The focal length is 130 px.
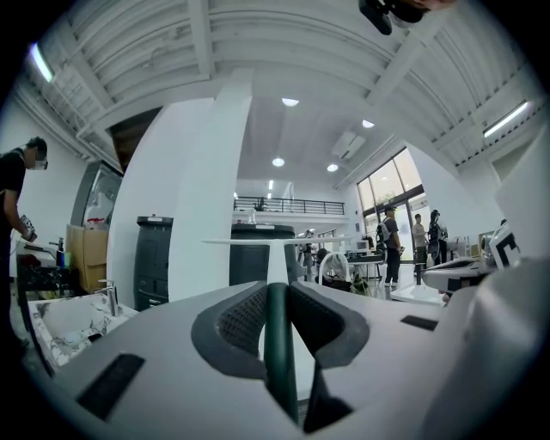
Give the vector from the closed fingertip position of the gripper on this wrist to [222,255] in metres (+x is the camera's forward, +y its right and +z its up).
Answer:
(0.465, -0.266, -0.125)

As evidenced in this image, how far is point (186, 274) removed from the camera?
1.437 ft

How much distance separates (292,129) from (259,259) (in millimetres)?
5208

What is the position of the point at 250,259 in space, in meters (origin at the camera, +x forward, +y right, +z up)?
(0.857, -0.179, -0.288)

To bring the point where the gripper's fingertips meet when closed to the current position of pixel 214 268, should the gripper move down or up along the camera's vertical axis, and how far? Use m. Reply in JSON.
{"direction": "down", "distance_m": 0.153}

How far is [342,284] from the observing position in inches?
68.33

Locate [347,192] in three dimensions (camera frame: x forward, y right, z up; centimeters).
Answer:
(661.7, 392.2, 138.8)

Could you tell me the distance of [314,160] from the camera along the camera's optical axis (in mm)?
5817

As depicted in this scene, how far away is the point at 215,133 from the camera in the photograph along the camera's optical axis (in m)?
0.61

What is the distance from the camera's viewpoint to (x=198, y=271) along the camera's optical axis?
45.4cm

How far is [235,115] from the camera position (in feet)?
2.29

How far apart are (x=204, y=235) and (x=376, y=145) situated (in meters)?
6.26

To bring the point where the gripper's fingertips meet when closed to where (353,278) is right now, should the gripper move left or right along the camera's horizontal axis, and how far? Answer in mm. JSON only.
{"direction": "right", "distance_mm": 1295}

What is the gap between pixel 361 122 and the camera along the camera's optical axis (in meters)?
3.55

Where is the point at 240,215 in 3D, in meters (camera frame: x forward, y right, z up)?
(5.730, -1.646, 0.121)

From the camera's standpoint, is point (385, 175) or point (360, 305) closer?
point (360, 305)

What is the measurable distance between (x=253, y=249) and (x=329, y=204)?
6.76 m

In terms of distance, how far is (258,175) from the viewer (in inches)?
254.98

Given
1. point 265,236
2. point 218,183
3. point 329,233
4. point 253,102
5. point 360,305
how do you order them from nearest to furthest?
point 360,305, point 218,183, point 265,236, point 253,102, point 329,233

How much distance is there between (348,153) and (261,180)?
4331mm

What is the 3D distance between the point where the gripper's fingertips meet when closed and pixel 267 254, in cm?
81.0

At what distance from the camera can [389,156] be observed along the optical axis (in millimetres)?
4158

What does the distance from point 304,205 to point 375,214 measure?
351.7 cm

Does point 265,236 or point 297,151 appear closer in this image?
point 265,236

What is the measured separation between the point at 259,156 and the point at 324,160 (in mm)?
3091

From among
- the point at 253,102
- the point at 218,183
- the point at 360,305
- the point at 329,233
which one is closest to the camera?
the point at 360,305

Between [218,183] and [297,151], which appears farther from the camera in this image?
[297,151]
